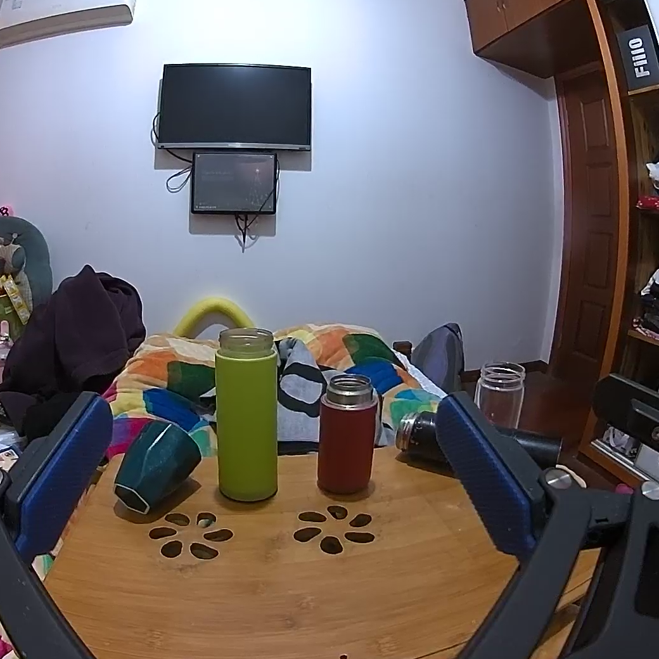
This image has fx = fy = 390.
Q1. Find the depth of the red thermos cup at pixel [350, 400].
A1. 37.6 centimeters.

Q2. Can the hand, opened 10 centimeters, get around the tall green bottle?
A2. Yes.

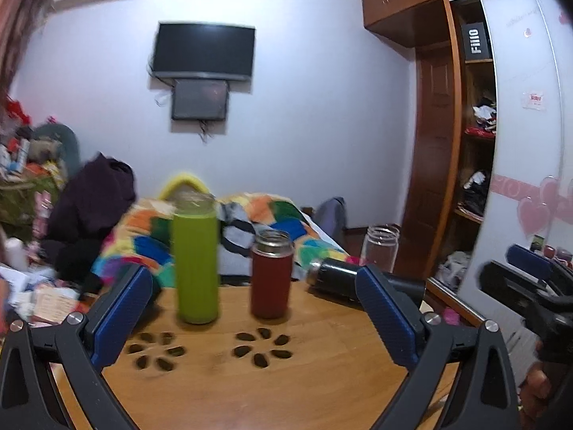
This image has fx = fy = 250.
Q3. Find the depth of the red thermos cup.
A3. 31.9 centimeters.

Q4. Can the hand, opened 3 centimeters, get around the red thermos cup?
A4. No.

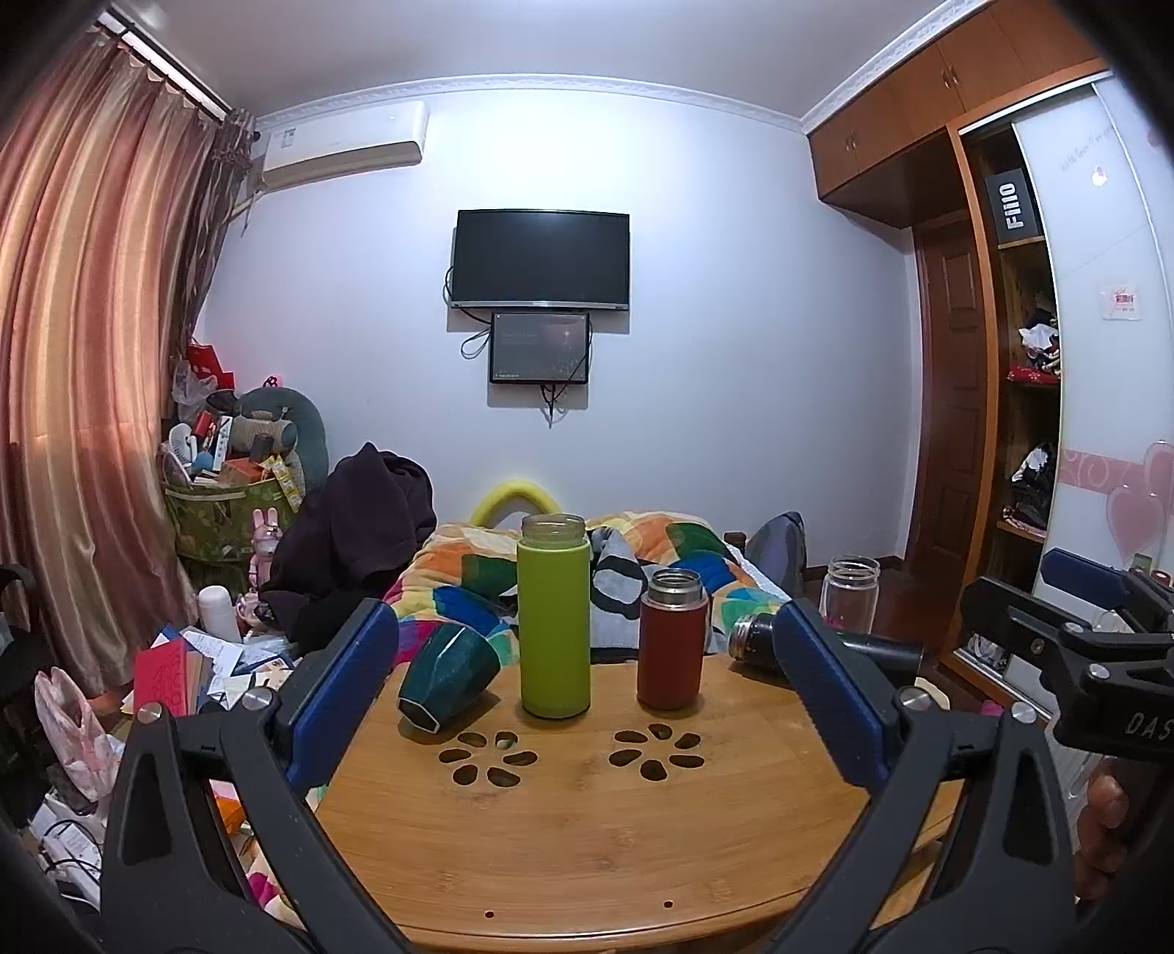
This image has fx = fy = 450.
Q5. Find the depth of the dark teal cup at pixel [454, 667].
A5. 34.4 centimeters.

